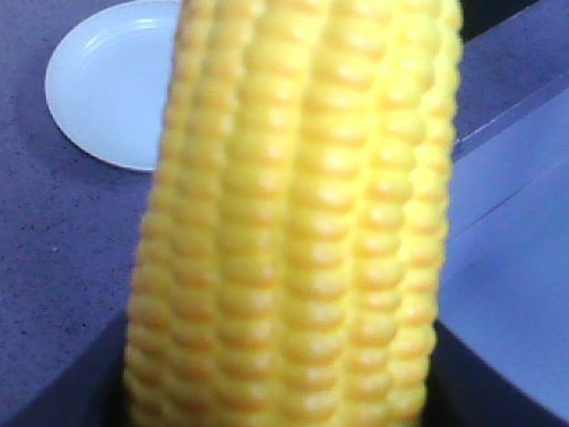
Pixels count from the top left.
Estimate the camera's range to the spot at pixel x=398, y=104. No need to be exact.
It's 9 cm away.

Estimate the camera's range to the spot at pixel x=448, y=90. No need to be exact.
It's 10 cm away.

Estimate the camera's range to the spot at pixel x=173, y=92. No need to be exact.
It's 9 cm away.

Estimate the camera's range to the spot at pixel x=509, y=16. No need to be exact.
It's 68 cm away.

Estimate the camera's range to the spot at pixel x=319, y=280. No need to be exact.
It's 9 cm away.

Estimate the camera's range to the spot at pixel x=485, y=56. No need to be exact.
It's 65 cm away.

